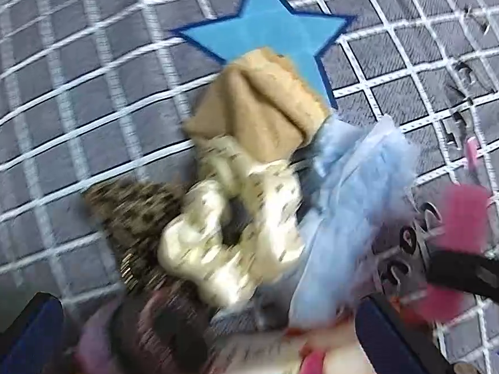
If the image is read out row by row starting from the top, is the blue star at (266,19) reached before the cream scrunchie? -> yes
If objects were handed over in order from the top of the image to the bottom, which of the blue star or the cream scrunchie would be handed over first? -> the blue star
